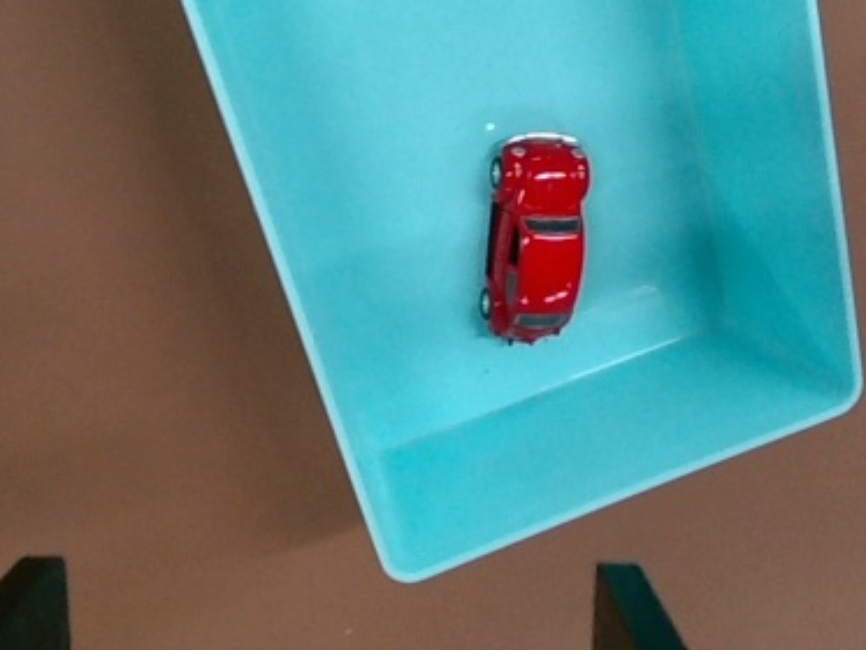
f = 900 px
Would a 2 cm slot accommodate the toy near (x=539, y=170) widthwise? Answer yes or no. No.
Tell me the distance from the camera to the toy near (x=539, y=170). Around 44.1 cm.
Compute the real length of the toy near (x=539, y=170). Around 10.7 cm.
